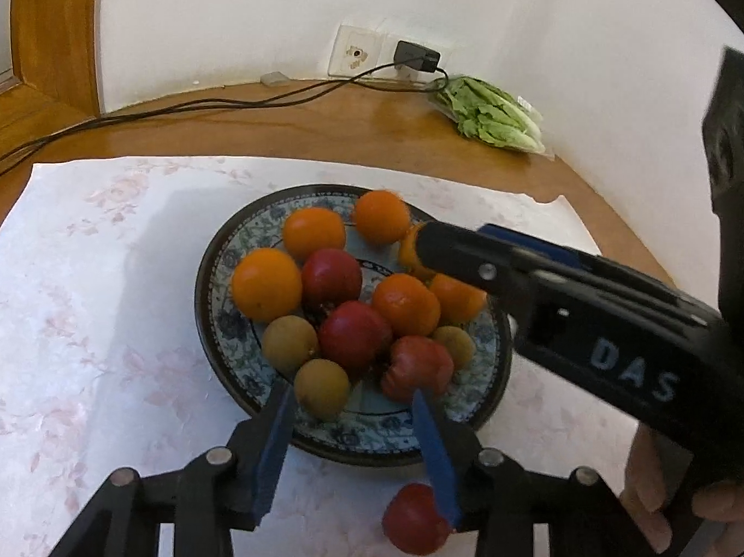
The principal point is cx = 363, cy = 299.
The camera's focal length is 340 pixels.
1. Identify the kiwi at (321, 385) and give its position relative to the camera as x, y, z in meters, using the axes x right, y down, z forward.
(-0.012, 0.031, 0.130)
